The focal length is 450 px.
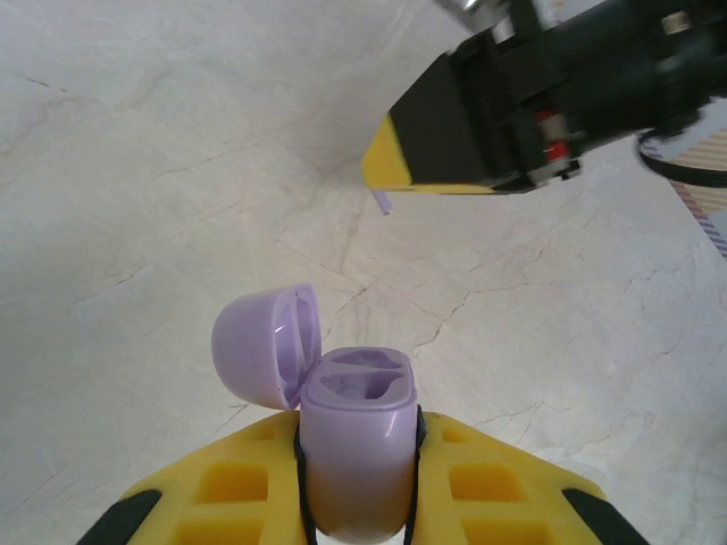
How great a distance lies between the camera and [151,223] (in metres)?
0.221

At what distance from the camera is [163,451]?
0.184m

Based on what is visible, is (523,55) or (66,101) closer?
(523,55)

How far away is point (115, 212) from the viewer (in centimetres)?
21.5

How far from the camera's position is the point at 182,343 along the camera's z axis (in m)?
0.205

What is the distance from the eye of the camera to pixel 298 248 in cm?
25.5

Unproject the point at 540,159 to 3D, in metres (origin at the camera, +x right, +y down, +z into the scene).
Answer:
(0.070, -0.044, 0.170)

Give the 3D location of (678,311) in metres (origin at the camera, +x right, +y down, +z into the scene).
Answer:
(0.308, 0.036, 0.422)

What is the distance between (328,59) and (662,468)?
0.389m

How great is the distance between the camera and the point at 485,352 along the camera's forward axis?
0.287m

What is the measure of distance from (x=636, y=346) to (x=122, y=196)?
390 mm

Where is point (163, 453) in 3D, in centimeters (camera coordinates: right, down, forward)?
(-8.0, 7.4, 18.3)

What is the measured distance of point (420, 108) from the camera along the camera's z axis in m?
0.197

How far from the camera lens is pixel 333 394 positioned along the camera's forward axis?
0.073 metres

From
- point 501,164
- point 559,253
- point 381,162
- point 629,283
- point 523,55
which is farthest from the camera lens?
point 629,283

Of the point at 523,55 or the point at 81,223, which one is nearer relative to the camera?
the point at 523,55

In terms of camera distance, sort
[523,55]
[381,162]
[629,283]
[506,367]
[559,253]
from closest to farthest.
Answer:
[523,55] < [381,162] < [506,367] < [559,253] < [629,283]

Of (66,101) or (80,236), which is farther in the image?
(66,101)

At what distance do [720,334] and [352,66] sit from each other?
0.440 meters

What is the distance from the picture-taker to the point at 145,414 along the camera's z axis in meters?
0.186

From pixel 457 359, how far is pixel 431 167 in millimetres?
129

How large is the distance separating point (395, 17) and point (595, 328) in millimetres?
322

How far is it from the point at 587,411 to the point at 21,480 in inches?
12.57
